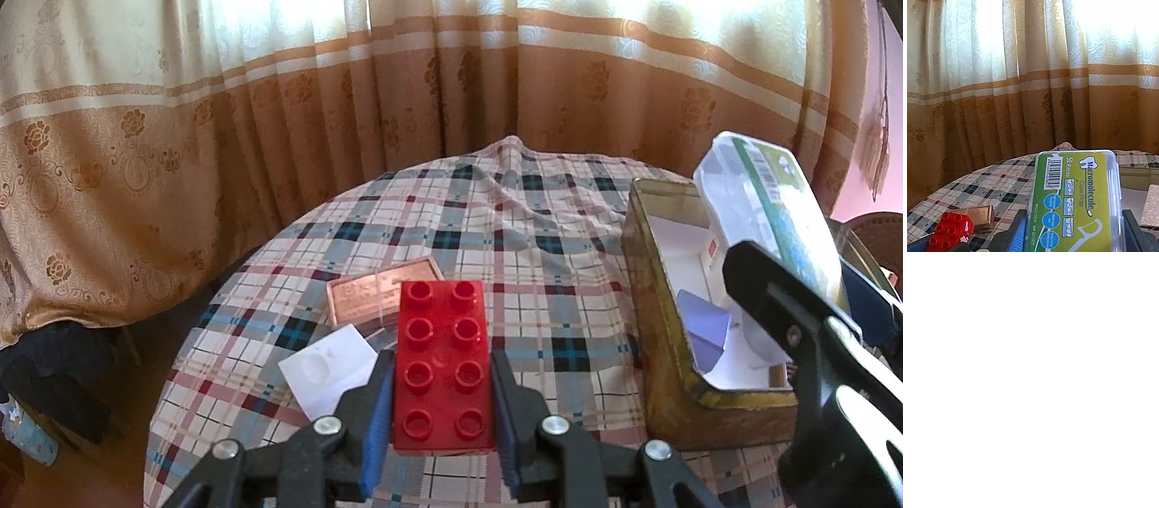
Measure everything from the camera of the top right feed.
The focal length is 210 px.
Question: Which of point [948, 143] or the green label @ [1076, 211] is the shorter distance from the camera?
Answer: The green label @ [1076, 211].

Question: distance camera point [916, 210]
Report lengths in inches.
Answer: ~12 in.

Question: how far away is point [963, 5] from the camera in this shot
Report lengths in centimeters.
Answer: ~100 cm.

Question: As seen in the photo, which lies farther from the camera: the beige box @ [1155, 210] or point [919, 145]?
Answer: Point [919, 145].

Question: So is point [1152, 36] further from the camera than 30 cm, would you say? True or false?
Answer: True.

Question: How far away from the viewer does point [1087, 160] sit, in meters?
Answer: ~0.12 m.

